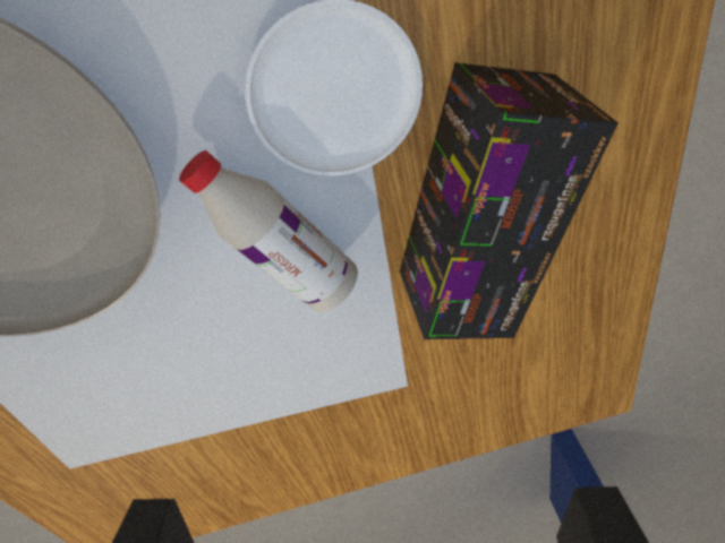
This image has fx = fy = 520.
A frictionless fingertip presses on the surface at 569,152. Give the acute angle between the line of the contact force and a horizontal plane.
90 degrees
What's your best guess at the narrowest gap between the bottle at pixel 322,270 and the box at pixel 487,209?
52 millimeters
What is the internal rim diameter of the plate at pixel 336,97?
123 millimeters
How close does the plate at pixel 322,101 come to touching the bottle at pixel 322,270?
20 millimeters
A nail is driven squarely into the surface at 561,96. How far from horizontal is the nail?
0 degrees
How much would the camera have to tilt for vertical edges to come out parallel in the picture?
49 degrees
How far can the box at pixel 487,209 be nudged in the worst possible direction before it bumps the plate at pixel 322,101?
23 millimeters
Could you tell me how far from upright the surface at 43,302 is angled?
60 degrees
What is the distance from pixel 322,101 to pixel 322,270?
134 millimeters
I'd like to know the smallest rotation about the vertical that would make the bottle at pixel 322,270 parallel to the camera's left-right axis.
53 degrees
